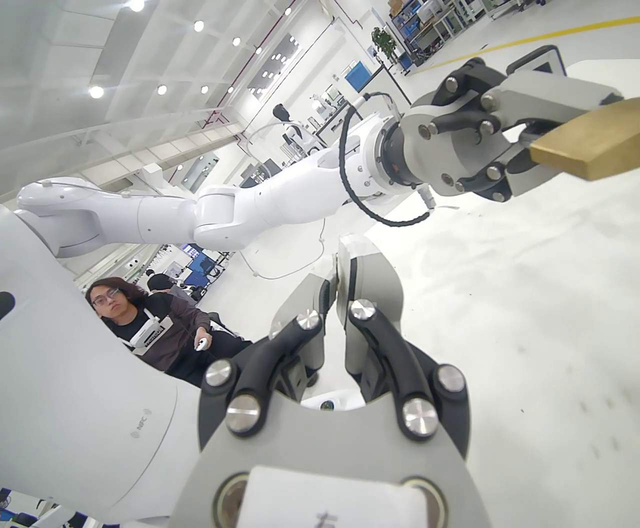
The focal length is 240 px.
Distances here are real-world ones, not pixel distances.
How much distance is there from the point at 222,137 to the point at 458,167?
6.939 metres

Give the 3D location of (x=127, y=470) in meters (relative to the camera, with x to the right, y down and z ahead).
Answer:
(-0.264, 0.292, 0.277)

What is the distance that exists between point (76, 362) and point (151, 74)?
207.70 inches

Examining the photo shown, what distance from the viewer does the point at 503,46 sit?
292.3 cm

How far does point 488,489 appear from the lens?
0.174m

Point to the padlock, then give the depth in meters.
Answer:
(585, 146), 0.075 meters

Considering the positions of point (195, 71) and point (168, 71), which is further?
point (195, 71)

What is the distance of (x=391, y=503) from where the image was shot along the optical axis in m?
0.042

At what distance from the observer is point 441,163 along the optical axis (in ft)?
0.570

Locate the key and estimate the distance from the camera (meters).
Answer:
[339, 273], 0.110 meters

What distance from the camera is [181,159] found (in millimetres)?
5292

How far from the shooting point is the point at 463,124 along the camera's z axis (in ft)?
0.441

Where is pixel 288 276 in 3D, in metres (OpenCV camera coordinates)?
(-0.462, 0.327, 3.145)

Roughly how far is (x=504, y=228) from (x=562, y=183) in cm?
9.1

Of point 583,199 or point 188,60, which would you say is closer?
point 583,199

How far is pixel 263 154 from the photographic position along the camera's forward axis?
231.04 inches

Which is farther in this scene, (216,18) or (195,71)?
(195,71)

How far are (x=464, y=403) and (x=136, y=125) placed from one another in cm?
597.3

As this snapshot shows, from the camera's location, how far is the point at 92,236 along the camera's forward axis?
16.25 inches
